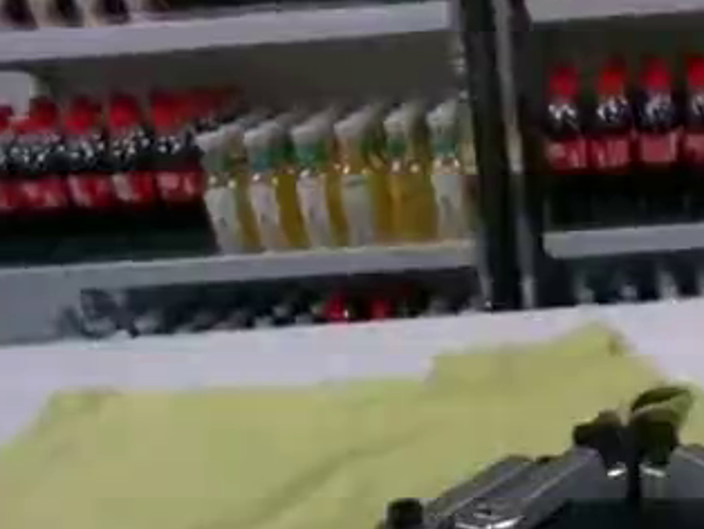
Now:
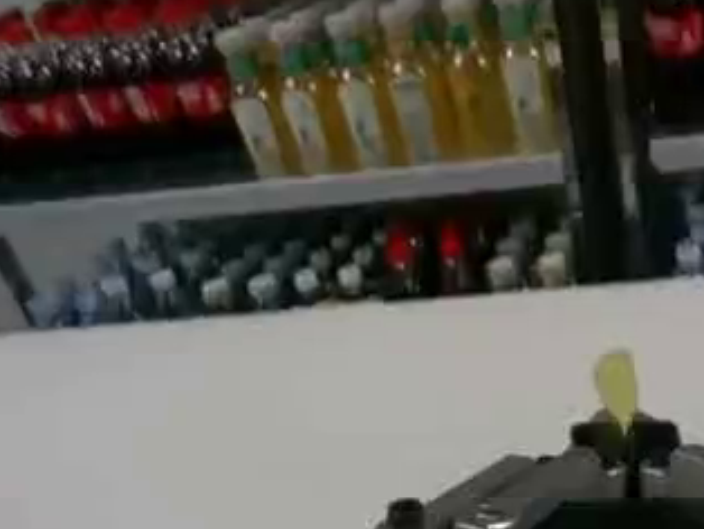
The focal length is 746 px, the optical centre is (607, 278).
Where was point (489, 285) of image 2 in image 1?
hidden
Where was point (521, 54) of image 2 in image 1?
[446, 164]
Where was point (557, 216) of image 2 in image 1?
[468, 294]
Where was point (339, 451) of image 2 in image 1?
[329, 394]
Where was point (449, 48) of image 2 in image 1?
[389, 156]
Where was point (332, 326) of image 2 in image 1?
[314, 336]
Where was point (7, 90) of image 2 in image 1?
[4, 172]
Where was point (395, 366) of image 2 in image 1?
[360, 356]
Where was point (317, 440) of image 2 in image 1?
[313, 390]
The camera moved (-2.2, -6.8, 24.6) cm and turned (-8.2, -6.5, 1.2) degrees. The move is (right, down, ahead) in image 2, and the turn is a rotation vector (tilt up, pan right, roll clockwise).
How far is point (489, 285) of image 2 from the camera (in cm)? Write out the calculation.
In image 1: hidden, so can't triangulate
Depth by eye ≈ 102.1 cm
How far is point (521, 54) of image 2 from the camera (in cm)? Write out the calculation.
In image 1: (446, 164)
Lens distortion: small
With the camera's turn undone = (446, 164) rotated by (8.2, 6.5, -1.2) degrees = (526, 57)
Shift in x = 526 - 521 = 5 px, too small to triangulate
Depth by eye ≈ 90.1 cm
